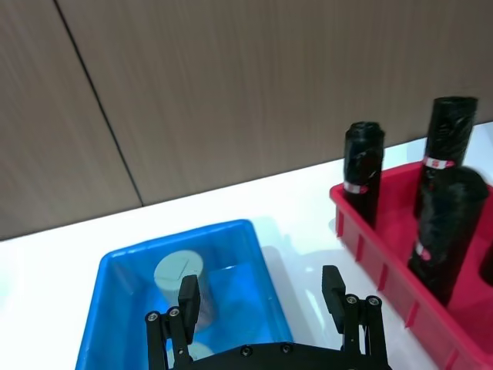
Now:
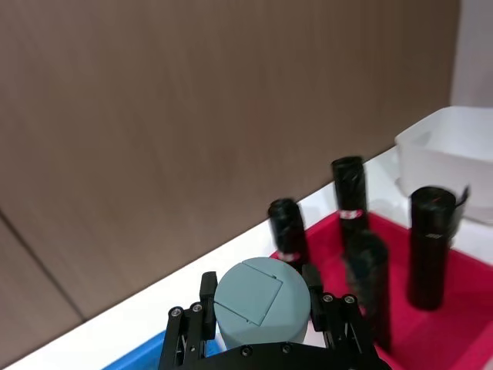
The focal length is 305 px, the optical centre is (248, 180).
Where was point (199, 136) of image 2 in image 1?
[289, 47]
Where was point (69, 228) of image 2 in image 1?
[146, 113]
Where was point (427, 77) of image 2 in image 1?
out of view
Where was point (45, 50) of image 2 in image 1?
out of view
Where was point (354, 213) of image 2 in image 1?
[443, 164]
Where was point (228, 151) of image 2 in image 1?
[315, 73]
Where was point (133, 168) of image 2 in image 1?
[215, 67]
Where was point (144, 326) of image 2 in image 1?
[194, 223]
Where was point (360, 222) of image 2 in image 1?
[448, 175]
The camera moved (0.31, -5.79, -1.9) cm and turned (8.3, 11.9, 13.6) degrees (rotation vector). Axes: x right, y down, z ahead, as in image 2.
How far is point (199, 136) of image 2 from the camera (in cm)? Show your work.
Same point in image 1: (289, 47)
Lens distortion: small
Without the rotation = (289, 47) rotated by (-8.3, -11.9, -13.6) degrees = (200, 98)
Shift in y = 98 - 136 = -38 px
Pixels from centre = 98 - 180 = -82 px
Depth = (focal length * move down - pixels from centre * move ahead) / shift = (305 * (-5.79) - (-82) * (-1.9)) / (-38) = (-1765.95 - 155.8) / (-38) = -1921.75 / (-38) = 50.6 cm
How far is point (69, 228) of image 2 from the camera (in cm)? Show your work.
Same point in image 1: (146, 113)
Lens distortion: small
Without the rotation = (146, 113) rotated by (-8.3, -11.9, -13.6) degrees = (63, 189)
Shift in y = 189 - 228 = -39 px
Pixels from centre = 189 - 180 = 9 px
Depth = (focal length * move down - pixels from centre * move ahead) / shift = (305 * (-5.79) - 9 * (-1.9)) / (-39) = (-1765.95 - (-17.1)) / (-39) = -1748.85 / (-39) = 44.8 cm
